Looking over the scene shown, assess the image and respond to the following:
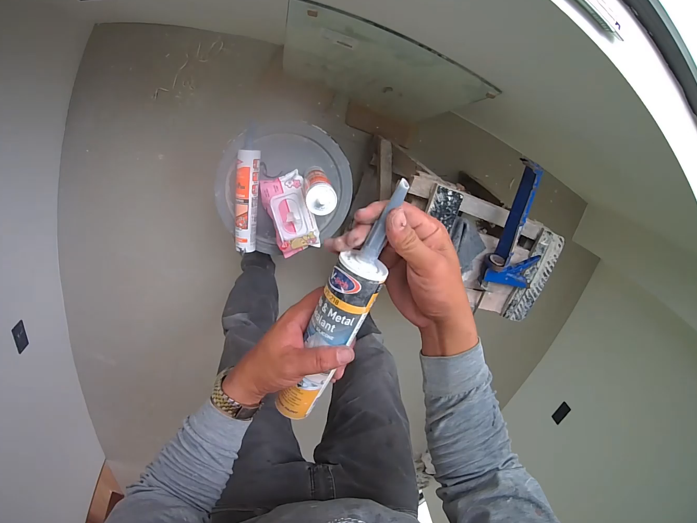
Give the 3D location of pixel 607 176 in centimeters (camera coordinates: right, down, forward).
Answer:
(114.1, -37.0, 102.4)

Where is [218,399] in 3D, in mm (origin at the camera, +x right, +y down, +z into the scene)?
(-140, 151, 307)

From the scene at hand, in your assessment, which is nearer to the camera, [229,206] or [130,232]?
[229,206]

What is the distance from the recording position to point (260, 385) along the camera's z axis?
12.14 inches

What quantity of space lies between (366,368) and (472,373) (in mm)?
401

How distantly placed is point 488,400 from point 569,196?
49.94 inches

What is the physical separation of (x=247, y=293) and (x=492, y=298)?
2.023 feet

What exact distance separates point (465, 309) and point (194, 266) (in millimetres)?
1056

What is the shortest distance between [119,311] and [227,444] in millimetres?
1117

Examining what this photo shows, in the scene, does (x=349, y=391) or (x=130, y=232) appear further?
(x=130, y=232)

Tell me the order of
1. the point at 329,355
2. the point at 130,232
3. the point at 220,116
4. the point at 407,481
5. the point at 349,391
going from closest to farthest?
the point at 329,355, the point at 407,481, the point at 349,391, the point at 220,116, the point at 130,232

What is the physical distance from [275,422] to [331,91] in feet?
2.871

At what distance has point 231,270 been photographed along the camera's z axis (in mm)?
1156

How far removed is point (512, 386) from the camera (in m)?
1.666

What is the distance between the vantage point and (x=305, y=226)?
66.3 cm

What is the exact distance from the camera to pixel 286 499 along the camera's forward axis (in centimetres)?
39.2

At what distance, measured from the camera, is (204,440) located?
0.957 ft

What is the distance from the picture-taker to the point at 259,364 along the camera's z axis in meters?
0.307

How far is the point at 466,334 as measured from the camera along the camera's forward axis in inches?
11.56

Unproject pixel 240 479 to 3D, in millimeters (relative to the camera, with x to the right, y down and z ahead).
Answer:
(-166, 345, 401)

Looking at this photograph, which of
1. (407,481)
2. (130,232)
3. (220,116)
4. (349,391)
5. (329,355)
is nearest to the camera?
(329,355)

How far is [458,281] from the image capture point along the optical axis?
0.283 metres

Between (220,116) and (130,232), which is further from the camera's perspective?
(130,232)
